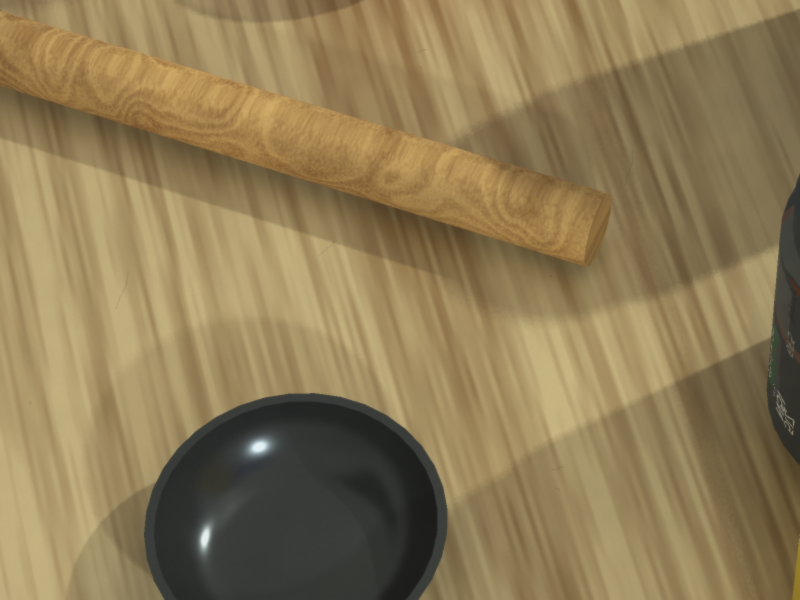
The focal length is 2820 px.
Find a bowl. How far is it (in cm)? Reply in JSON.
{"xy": [297, 506], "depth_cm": 87.5}
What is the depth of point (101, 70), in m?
0.949
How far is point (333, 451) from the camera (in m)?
0.879
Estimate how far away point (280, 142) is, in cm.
93.1
